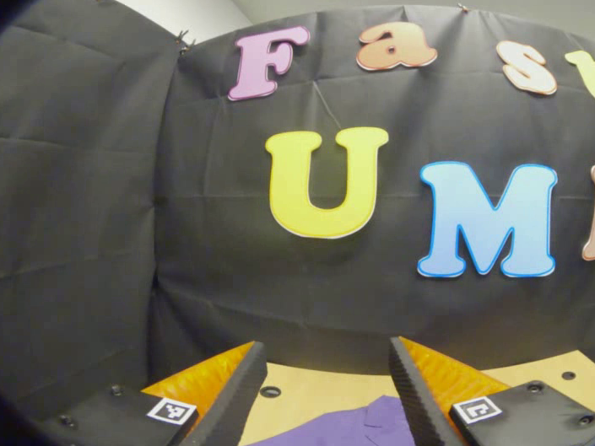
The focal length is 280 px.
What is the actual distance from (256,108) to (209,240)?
0.520 meters

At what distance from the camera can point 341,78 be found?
0.725 m

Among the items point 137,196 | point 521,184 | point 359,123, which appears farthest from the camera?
point 137,196

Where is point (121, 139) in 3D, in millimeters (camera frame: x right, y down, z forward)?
(-682, -351, 822)

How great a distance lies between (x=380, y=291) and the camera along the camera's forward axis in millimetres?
647

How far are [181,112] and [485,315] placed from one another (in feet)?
4.368

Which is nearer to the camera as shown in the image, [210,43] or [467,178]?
[467,178]

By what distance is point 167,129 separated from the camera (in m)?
0.981

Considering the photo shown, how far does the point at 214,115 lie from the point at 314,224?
1.951 feet

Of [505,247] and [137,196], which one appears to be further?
[137,196]

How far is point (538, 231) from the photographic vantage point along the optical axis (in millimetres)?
486

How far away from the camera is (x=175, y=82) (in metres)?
1.000

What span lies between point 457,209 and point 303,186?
0.415 metres

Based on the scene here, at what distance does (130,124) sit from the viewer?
0.854 meters

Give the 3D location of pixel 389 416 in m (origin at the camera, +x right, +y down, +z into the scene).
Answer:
(0.203, 0.537, 0.465)

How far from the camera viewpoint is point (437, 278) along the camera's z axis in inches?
23.39

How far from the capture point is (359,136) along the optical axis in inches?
26.86

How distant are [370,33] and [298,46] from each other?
0.876ft

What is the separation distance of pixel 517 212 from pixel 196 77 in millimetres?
1280

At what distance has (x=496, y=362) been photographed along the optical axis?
54.8 centimetres

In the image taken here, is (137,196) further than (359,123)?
Yes

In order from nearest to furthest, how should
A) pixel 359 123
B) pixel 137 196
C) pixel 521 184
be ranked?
pixel 521 184 < pixel 359 123 < pixel 137 196

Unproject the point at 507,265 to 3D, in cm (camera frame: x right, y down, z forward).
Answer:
(52.4, 12.5, 52.1)
